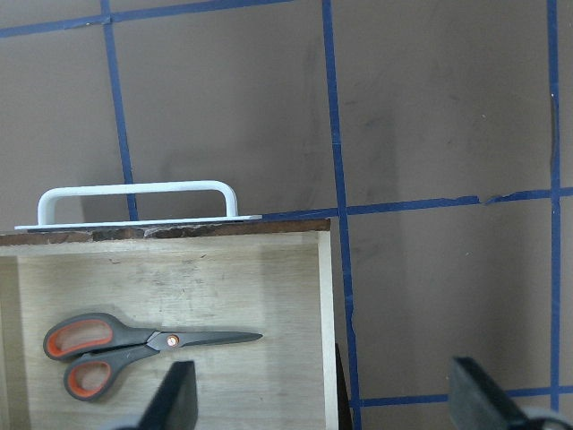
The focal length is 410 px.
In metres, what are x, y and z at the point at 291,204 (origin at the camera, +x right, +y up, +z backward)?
(0.000, 0.009, -0.481)

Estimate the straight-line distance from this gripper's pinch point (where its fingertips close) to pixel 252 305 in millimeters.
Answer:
225

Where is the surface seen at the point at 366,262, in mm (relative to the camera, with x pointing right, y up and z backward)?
(88, -59, -487)

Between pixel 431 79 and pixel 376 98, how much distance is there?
0.06 meters

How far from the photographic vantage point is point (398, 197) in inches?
18.67

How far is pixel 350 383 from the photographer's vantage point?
0.51 m

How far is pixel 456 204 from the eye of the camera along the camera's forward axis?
0.47m

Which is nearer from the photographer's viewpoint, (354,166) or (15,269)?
(15,269)

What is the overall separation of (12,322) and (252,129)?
0.31 meters

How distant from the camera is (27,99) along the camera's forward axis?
0.48 meters

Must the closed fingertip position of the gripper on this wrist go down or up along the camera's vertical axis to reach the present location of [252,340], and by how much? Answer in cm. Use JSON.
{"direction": "down", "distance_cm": 5.7}

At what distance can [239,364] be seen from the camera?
1.247ft

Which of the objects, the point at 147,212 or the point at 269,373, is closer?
the point at 269,373

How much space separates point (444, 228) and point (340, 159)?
0.14 m

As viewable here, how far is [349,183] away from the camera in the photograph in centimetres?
47.5

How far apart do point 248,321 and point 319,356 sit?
2.83 inches

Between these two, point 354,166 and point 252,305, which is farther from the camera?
point 354,166

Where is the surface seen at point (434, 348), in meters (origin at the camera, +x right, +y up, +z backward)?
(0.172, -0.164, -0.497)

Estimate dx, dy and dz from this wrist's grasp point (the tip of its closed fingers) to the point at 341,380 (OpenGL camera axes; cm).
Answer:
(4.0, -10.9, -25.7)

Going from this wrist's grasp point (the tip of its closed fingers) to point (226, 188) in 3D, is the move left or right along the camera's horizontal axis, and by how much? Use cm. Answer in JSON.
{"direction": "left", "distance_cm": 6.4}

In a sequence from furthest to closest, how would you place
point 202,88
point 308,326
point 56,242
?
point 202,88
point 308,326
point 56,242

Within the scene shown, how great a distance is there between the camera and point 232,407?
381 mm

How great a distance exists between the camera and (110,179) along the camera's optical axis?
1.595 ft

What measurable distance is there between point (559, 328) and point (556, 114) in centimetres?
24.9

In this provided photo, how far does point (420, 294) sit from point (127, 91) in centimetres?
41.2

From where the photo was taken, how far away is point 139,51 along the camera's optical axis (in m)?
0.46

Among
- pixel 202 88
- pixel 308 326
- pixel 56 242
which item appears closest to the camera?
pixel 56 242
